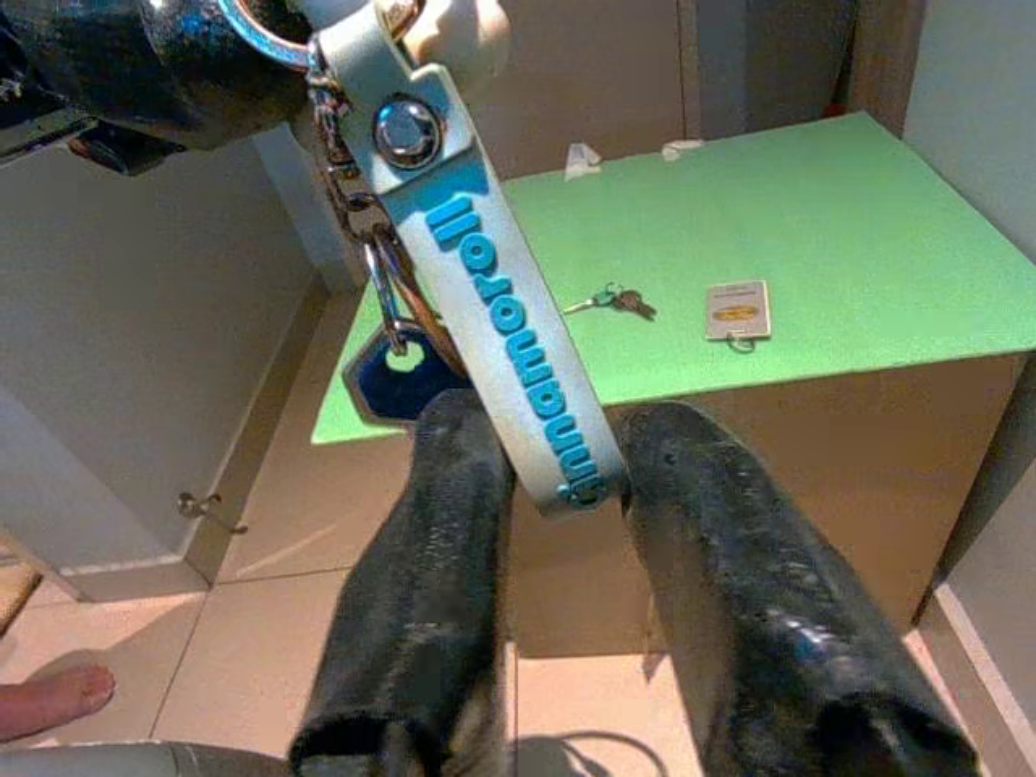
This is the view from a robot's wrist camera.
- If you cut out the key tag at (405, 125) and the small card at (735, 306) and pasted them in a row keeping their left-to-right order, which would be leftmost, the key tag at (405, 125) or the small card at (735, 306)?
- the key tag
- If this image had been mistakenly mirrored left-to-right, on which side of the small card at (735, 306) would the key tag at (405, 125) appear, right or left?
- right
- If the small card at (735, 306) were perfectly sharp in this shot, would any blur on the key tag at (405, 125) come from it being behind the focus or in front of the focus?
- in front of the focus
